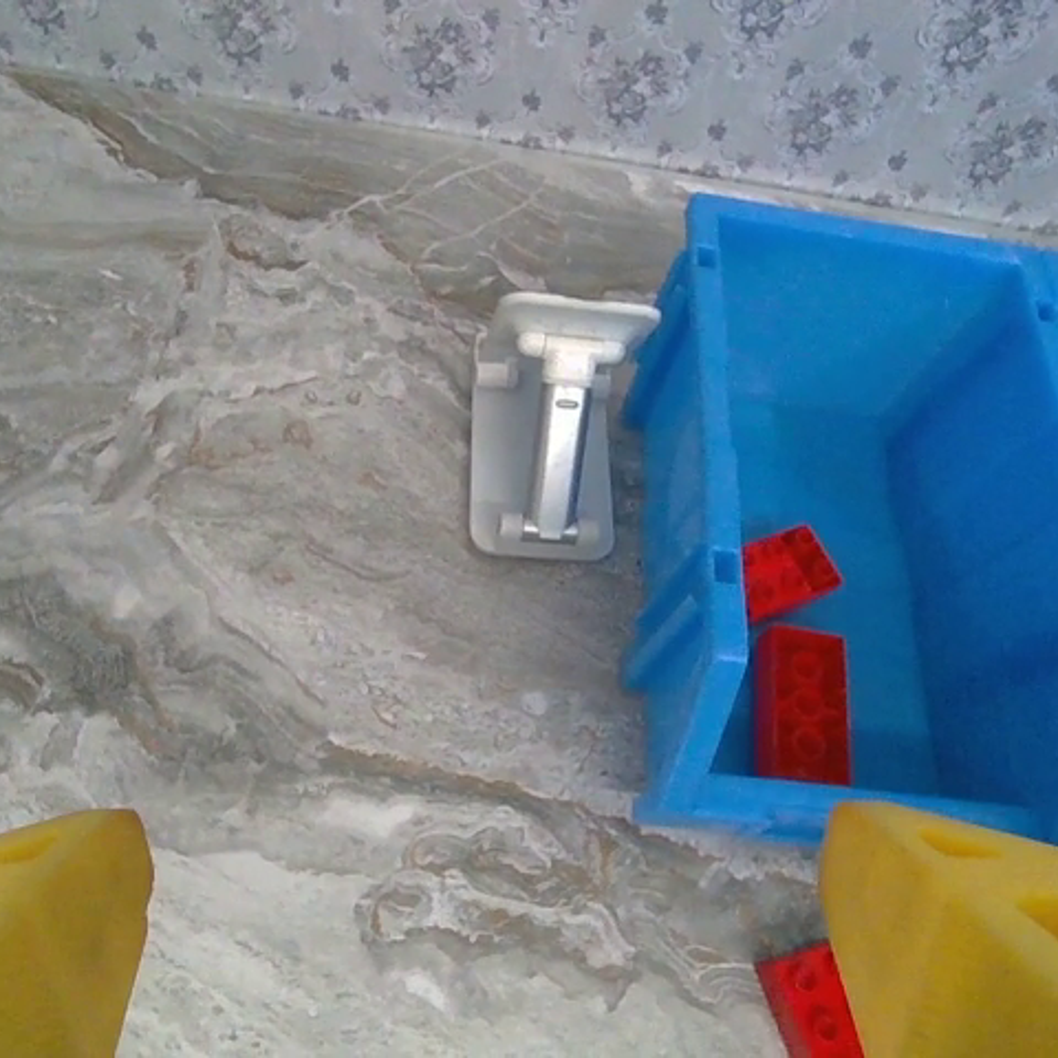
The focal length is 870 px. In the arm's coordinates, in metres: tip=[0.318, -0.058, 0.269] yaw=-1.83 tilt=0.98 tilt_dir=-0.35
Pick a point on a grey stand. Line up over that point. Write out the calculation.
Grey stand: at (552, 426)
Going straight down, the gripper lands at: (388, 977)
Gap right in the picture ≈ 0.055 m
Gap up in the picture ≈ 0.204 m
Picture right, in the arm's axes = (cos(yaw), sin(yaw)) = (cos(-1.83), sin(-1.83)) = (-0.256, -0.967)
Picture up, in the arm's axes = (-sin(yaw), cos(yaw)) = (0.967, -0.256)
Move = gap right × picture right + gap up × picture up = 0.055 × (-0.256, -0.967) + 0.204 × (0.967, -0.256) = (0.183, -0.105) m
Target = tip + move = (0.318, -0.058) + (0.183, -0.105) = (0.501, -0.163) m
Distance to move = √(0.183² + (-0.105)²) = 0.211 m
Already lined up (within 0.02 m)? 0.211 ≥ 0.02, so no
